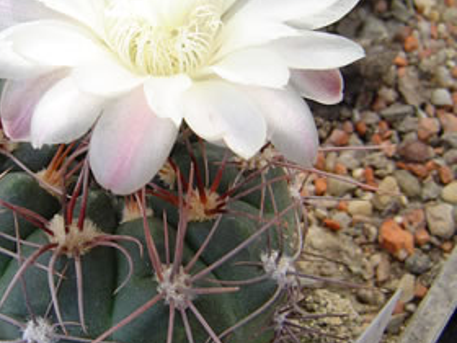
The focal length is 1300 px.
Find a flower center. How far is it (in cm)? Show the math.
Location: (164, 28)
Endpoints: (106, 38), (221, 20)
Apparent size = sqrt((221 - 106)**2 + (38 - 20)**2) = 116 px
True size ~ 2.0 cm
Depth = focal length * true size / apparent size = 1300 * 2.0 / 116 = 22.4 cm
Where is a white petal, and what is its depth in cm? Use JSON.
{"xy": [38, 49], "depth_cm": 21.0}
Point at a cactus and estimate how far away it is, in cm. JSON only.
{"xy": [98, 271], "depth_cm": 24.1}
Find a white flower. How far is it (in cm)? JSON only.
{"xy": [162, 26], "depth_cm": 22.7}
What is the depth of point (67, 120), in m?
0.21
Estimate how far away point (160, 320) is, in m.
0.24
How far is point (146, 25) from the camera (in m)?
0.23
